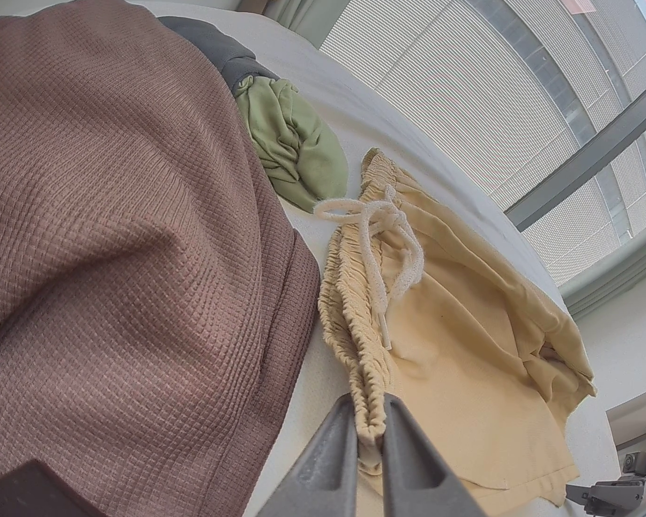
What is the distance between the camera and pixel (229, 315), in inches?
~3.4 in

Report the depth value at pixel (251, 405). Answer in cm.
~8.4 cm

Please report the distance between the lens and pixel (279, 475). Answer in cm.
~7.8 cm

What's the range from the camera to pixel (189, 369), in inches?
~2.8 in

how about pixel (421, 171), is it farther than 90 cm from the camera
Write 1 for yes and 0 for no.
0

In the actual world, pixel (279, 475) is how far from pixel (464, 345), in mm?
~159 mm

